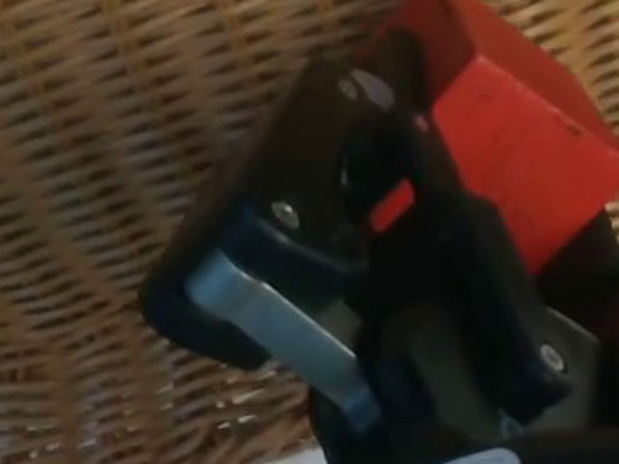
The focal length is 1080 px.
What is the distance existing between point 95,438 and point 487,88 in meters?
0.16

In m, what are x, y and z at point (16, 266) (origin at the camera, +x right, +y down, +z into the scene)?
(-0.080, 0.010, 0.301)

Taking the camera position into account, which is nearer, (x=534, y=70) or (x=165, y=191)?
(x=534, y=70)

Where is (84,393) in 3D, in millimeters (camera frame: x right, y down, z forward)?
(-64, 46, 310)

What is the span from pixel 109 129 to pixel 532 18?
4.54 inches

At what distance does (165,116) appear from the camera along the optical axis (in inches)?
11.29

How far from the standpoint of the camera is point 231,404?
29.9 cm

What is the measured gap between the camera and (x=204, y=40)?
279mm

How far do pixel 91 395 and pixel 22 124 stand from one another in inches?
3.14

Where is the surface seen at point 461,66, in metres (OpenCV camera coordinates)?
(0.029, -0.032, 0.211)

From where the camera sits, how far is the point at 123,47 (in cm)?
27.6

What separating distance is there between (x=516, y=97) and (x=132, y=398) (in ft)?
0.49

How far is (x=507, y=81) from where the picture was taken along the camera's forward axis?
8.28 inches

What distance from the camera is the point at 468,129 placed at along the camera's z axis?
0.704ft

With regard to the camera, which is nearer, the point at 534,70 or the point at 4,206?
the point at 534,70

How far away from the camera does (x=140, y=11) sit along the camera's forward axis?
0.892 ft

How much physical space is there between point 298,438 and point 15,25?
0.13 m

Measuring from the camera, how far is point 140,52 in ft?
0.91

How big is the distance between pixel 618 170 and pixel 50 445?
0.17 m

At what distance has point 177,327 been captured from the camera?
152mm
